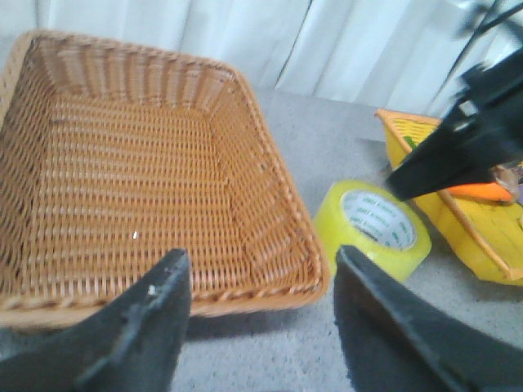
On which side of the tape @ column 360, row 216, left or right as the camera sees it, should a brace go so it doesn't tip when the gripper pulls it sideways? left
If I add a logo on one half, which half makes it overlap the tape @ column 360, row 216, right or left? right
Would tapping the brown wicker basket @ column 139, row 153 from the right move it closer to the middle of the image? no
